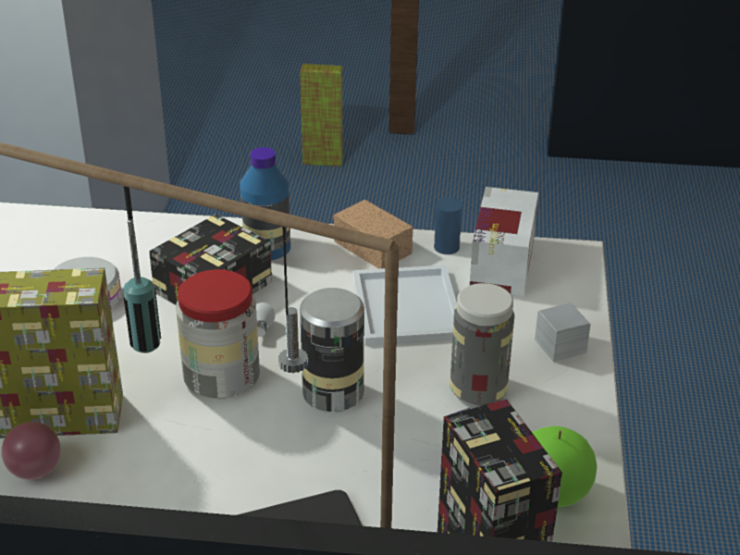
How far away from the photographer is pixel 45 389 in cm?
120.8

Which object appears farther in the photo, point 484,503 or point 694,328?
point 694,328

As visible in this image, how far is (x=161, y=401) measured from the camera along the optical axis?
129.0 centimetres

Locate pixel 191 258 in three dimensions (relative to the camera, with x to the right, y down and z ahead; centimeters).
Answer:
(-20.8, -2.2, 140.2)

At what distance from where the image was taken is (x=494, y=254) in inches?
56.07

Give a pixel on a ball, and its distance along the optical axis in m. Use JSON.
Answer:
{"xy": [30, 450], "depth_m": 1.159}

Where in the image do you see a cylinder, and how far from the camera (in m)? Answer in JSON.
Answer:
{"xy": [448, 226], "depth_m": 1.498}

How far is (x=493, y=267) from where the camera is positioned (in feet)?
4.708

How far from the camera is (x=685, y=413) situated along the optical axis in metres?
2.376

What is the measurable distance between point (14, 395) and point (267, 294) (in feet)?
1.148

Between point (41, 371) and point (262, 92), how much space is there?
238.5cm

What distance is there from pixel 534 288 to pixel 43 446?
24.24 inches

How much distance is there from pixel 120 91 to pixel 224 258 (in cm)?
125.4

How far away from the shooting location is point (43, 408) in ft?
4.009

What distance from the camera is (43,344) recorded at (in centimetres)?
117.5

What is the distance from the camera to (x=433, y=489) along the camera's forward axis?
3.893 ft

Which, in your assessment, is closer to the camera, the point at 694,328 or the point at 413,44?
the point at 694,328

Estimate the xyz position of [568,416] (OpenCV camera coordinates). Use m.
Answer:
(0.210, 0.147, 1.276)

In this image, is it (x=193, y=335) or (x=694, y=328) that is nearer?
(x=193, y=335)
